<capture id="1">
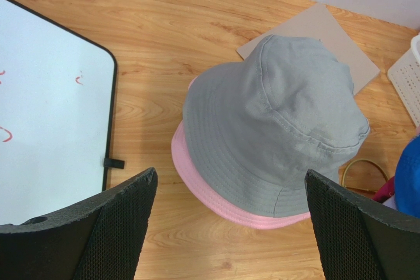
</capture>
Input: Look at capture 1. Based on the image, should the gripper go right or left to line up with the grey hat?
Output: right
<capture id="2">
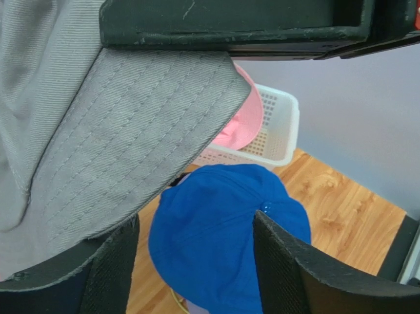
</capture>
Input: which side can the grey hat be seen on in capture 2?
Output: left
